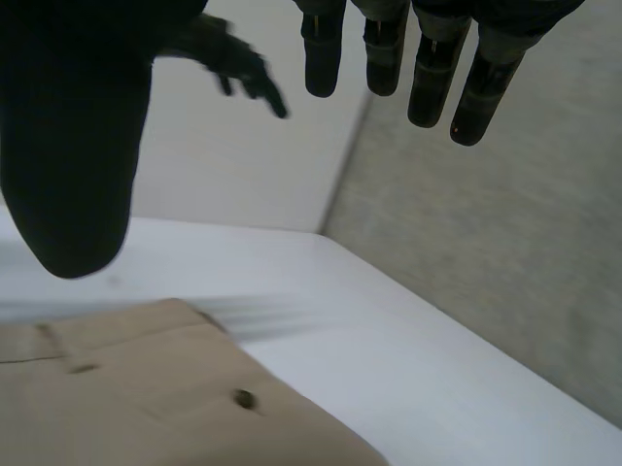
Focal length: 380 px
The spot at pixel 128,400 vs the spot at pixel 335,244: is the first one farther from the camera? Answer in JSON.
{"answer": false}
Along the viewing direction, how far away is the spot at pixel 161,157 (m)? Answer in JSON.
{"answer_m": 0.698}
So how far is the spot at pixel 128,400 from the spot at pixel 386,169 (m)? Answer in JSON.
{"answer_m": 0.733}
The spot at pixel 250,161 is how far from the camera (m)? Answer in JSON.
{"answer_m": 0.813}
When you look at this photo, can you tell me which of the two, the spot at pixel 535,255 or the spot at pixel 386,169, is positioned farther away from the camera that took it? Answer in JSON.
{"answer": "spot at pixel 386,169"}
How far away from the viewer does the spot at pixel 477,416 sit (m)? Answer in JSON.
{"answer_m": 0.443}
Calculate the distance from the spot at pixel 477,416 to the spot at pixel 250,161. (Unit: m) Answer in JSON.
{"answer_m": 0.610}
